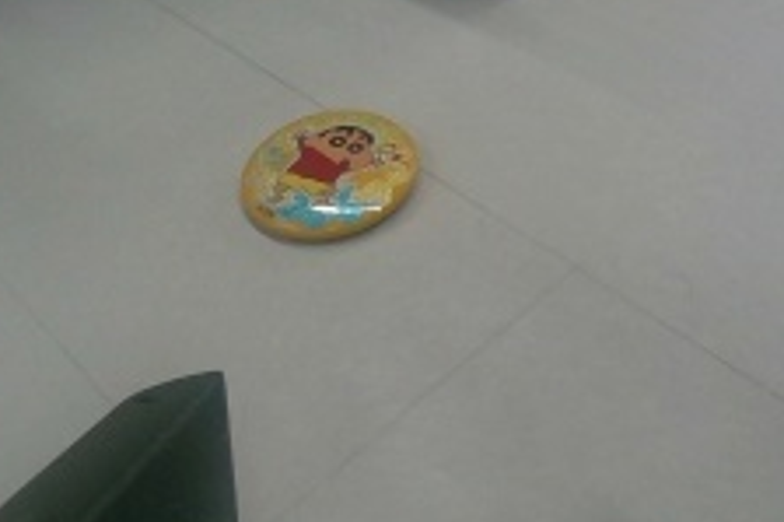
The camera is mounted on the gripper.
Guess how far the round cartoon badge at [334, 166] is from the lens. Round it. I'd say 18cm.
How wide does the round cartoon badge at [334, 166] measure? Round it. 4cm, roughly.
